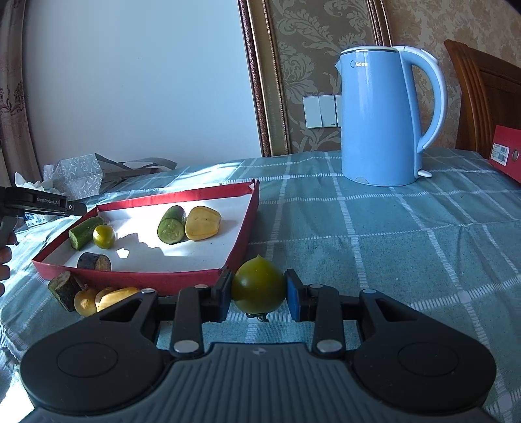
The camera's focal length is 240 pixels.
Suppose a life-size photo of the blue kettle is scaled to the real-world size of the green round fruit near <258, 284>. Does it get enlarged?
No
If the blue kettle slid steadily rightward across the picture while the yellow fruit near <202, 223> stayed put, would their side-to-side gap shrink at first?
No
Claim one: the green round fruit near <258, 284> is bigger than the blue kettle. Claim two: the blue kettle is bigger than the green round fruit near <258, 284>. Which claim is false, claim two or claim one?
Claim one
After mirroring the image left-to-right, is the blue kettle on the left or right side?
Left
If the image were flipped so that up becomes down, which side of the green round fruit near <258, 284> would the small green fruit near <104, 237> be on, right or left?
Left
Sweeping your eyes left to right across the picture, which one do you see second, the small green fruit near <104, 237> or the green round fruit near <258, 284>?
The green round fruit
